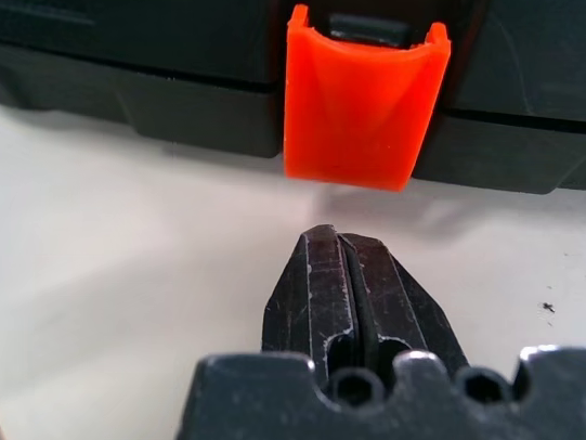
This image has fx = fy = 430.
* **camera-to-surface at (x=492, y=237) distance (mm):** 124
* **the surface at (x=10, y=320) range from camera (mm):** 107
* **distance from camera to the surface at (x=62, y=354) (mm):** 103
